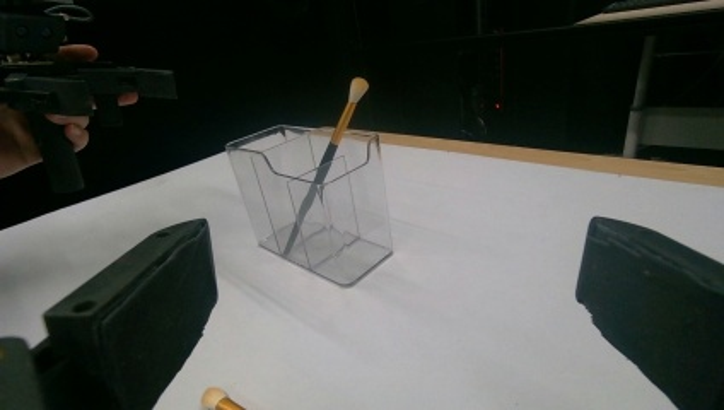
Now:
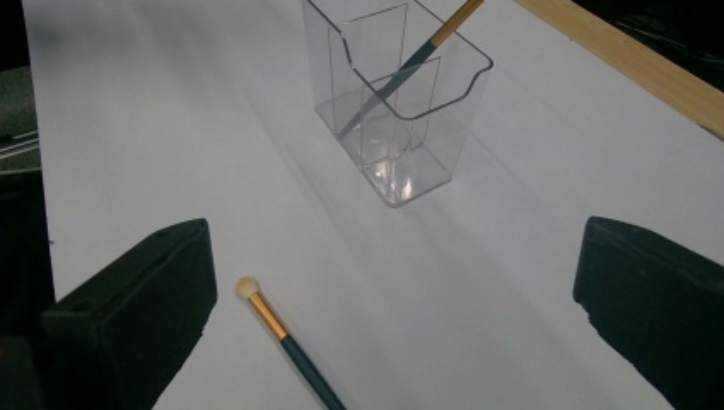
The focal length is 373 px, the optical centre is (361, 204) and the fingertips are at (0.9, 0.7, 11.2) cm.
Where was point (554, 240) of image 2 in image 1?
[505, 265]
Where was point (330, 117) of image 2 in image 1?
[273, 244]
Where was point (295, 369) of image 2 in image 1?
out of view
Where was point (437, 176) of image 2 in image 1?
[380, 254]
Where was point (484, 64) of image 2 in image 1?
[371, 137]
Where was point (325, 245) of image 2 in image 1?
[291, 337]
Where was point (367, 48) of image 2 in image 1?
[288, 163]
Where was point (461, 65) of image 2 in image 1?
[360, 149]
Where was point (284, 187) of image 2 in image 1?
[239, 306]
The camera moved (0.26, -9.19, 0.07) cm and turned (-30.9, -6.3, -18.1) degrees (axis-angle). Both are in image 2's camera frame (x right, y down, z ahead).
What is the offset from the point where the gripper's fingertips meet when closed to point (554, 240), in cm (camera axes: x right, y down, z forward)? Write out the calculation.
In image 1: (505, 265)
Lens distortion: small
Without the rotation = (505, 265) rotated by (30.9, 6.3, 18.1) degrees = (564, 112)
Shift in y = 112 - 240 = -128 px
Pixels from centre = 112 - 204 = -92 px
Depth = (focal length · move down - pixels from centre · move ahead) / shift = (373 · (-9.19) - (-92) · 0.07) / (-128) = (-3427.87 - (-6.44)) / (-128) = -3421.43 / (-128) = 26.7 cm
Right of the camera = (x - centre x) · depth / focal length = (554 - 361) · 26.7 / 373 = 13.8 cm
Down from the camera = (y - centre y) · depth / focal length = (240 - 204) · 26.7 / 373 = 2.6 cm
From the fingertips = (right, down, depth) - fingertips = (13.8, 2.6, 26.7) - (0.9, 0.7, 11.2) = (12.9, 1.9, 15.5) cm
Is that point where the fingertips would close? no
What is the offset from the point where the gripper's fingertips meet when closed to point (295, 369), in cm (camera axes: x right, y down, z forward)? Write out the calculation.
In image 1: out of view, so can't triangulate
Estimated depth ≈ 21.1 cm
Right of the camera = (x - centre x) · depth / focal length = (295 - 361) · 21.1 / 373 = -3.7 cm
Down from the camera = (y - centre y) · depth / focal length = (369 - 204) · 21.1 / 373 = 9.3 cm
From the fingertips = (right, down, depth) - fingertips = (-3.7, 9.3, 21.1) - (0.9, 0.7, 11.2) = (-4.6, 8.6, 9.9) cm
Is that point where the fingertips would close? no
